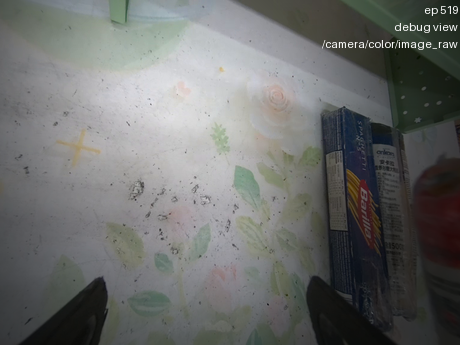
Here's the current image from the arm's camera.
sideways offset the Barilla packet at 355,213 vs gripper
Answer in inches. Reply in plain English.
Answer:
Measured sideways from the fingers, the position of the Barilla packet at 355,213 is 7.2 in right.
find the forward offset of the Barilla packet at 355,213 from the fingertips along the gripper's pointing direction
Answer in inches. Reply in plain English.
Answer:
The forward distance from the fingertips along the approach axis to the Barilla packet at 355,213 is 5.7 in.
